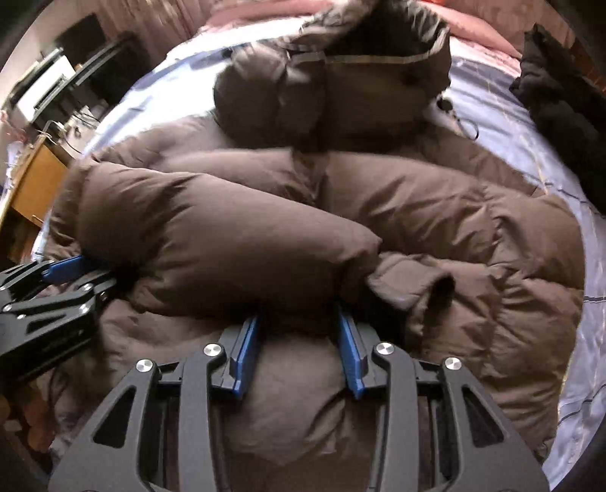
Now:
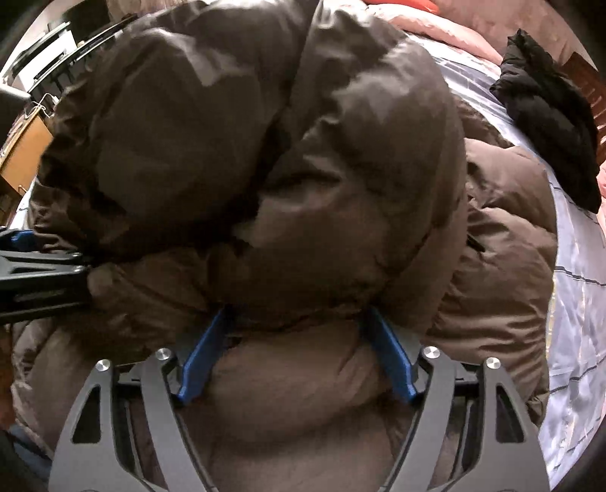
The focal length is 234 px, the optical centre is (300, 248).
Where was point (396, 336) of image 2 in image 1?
on the gripper
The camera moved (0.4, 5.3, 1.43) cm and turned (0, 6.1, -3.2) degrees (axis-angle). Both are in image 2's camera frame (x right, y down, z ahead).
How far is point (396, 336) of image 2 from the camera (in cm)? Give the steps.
Same point in image 1: it moves with the camera, so can't triangulate
Depth ≈ 8.4 cm
